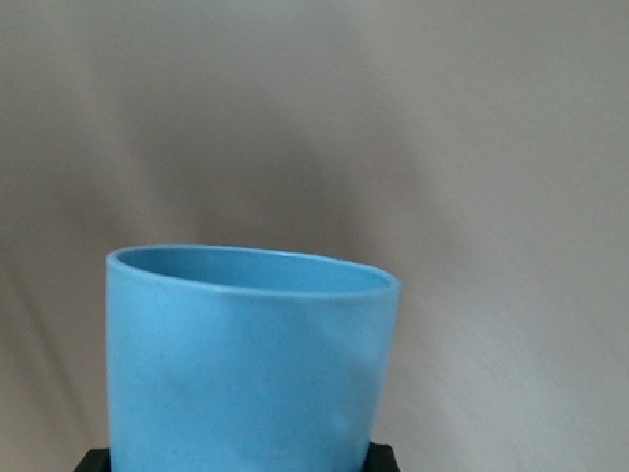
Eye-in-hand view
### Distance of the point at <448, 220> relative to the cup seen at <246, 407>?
~16.4 cm.

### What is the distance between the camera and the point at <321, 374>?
~12.0 cm.

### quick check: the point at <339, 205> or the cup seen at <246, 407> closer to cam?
The cup seen at <246, 407>.

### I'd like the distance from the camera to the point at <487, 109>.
~25.2 cm.

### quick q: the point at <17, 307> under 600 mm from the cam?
Yes.

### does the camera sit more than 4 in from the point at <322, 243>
Yes.

